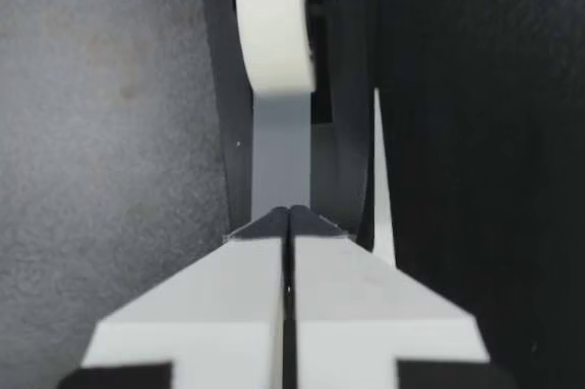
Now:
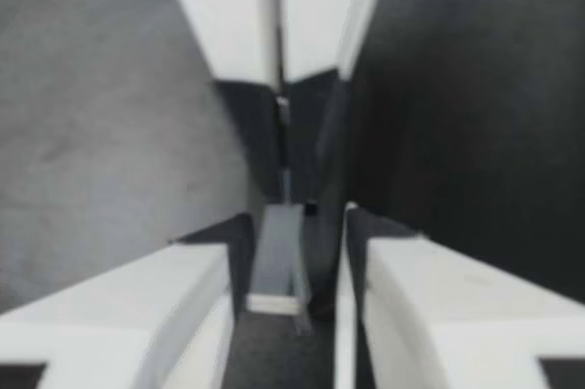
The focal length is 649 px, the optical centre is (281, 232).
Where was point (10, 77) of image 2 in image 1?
out of view
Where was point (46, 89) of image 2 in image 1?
out of view
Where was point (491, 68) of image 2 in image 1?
out of view
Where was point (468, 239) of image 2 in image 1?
[537, 131]
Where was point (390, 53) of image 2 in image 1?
out of view
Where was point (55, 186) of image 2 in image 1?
out of view
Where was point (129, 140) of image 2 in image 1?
[9, 40]
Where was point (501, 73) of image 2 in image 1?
out of view
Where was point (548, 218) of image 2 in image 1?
out of view
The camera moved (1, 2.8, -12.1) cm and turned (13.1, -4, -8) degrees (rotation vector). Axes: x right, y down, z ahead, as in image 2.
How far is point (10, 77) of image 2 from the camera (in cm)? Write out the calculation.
In image 1: out of view, so can't triangulate
Depth ≈ 43.8 cm
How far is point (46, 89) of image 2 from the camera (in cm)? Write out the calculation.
In image 1: out of view, so can't triangulate
Depth ≈ 43.0 cm
